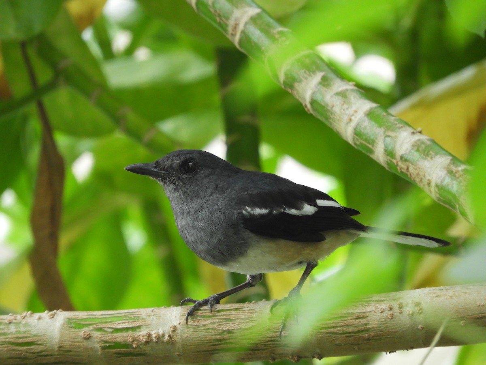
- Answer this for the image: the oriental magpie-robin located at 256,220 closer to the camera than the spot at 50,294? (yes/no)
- yes
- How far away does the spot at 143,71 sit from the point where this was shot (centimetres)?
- About 62.2 centimetres.
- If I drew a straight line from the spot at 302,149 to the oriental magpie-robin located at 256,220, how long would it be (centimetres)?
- ~18.5 centimetres
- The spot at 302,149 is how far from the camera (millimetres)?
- Its depth is about 610 millimetres.
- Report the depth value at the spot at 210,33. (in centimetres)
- It's about 49.5 centimetres away.
